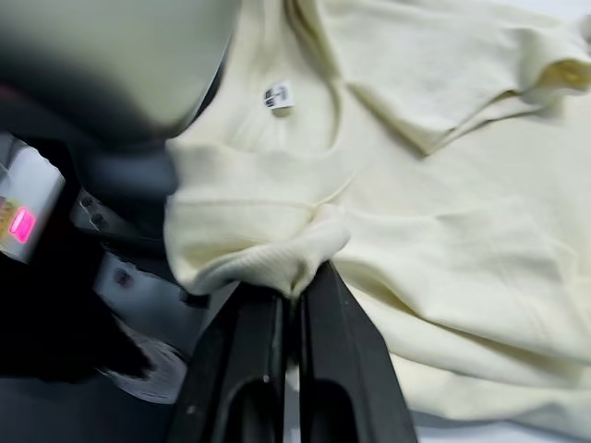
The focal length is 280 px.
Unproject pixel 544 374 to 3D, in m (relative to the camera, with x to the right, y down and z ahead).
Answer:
(0.108, 0.060, 0.120)

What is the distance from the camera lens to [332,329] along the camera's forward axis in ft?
0.202

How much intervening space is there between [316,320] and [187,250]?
0.040 m

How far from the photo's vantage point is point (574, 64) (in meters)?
0.187

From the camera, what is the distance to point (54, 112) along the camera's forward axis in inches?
3.36

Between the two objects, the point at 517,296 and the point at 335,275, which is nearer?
the point at 335,275

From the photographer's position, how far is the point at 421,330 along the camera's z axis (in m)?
0.119

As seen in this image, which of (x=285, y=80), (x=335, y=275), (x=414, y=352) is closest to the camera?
(x=335, y=275)

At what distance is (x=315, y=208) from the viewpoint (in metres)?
0.115

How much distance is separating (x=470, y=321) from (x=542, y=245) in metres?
0.059

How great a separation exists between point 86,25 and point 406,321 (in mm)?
149

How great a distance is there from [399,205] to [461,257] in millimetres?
39

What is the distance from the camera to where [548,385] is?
0.120m

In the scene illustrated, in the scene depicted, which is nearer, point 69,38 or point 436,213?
point 69,38

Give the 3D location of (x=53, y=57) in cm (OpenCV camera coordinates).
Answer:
(-6.6, -4.8, 7.4)

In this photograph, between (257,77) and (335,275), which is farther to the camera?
(257,77)

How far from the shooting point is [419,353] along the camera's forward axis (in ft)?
0.385

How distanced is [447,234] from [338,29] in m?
0.149

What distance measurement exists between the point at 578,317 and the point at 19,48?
0.221m

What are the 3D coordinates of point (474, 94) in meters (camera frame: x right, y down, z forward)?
(0.117, -0.094, 0.184)

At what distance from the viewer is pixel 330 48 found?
17.6cm

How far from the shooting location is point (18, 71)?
0.071 metres

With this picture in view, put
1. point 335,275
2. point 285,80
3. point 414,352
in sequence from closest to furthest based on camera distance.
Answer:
point 335,275 → point 414,352 → point 285,80
